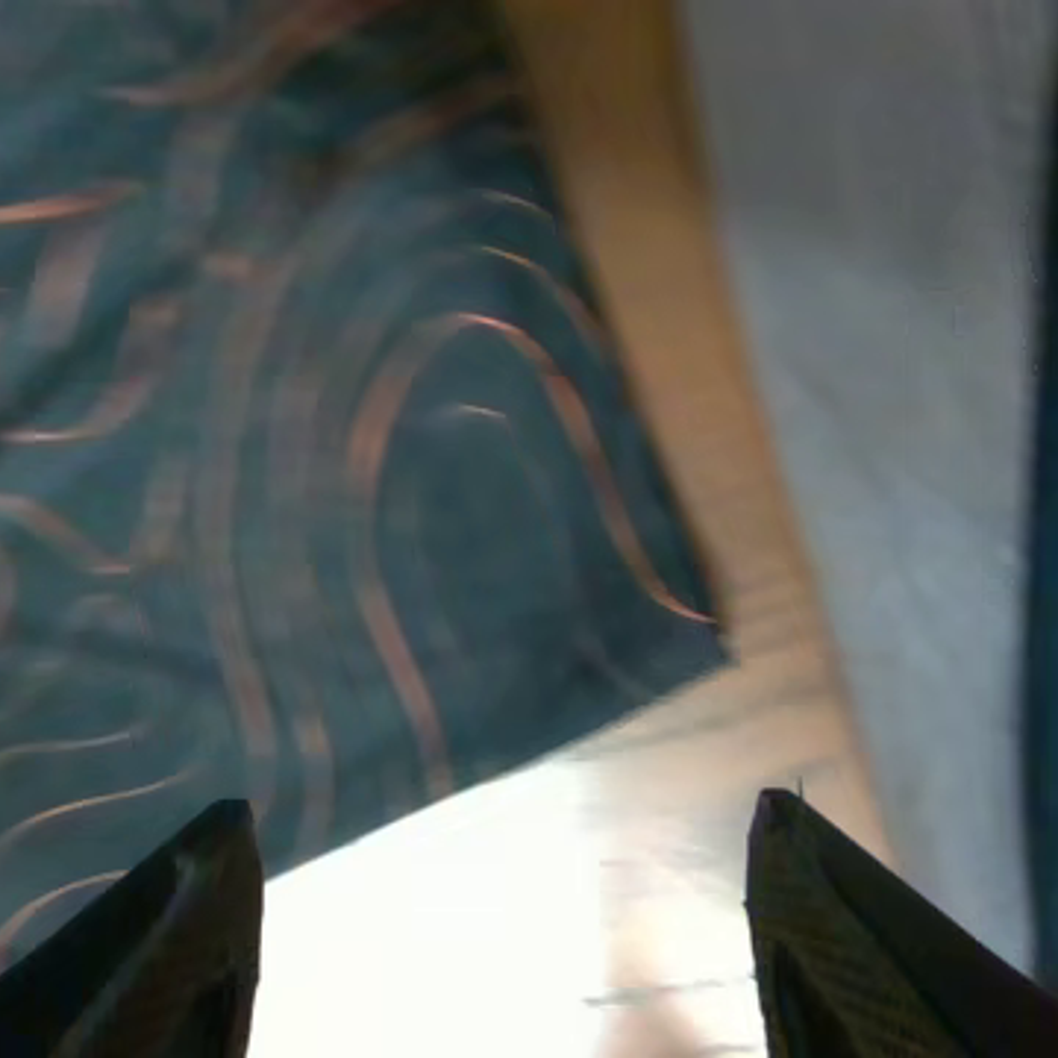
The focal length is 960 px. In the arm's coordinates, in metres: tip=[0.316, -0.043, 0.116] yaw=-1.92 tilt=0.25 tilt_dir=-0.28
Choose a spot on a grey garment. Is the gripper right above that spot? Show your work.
Grey garment: pixel (874, 101)
Spot straight below the gripper: (509, 580)
Gap right in the image: about 0.070 m
Gap up in the image: about 0.100 m
Image right, in the arm's axes = (cos(yaw), sin(yaw)) = (cos(-1.92), sin(-1.92)) = (-0.342, -0.940)
Image up, in the arm's axes = (-sin(yaw), cos(yaw)) = (0.940, -0.342)
Move = gap right * image right + gap up * image up = 0.070 * (-0.342, -0.940) + 0.100 * (0.940, -0.342) = (0.070, -0.100) m
New position = tip + move = (0.316, -0.043) + (0.070, -0.100) = (0.386, -0.143) m
Length of the move = sqrt(0.070^2 + (-0.100)^2) = 0.122 m
Lined up (within 0.02 m)? 0.122 >= 0.02, so no
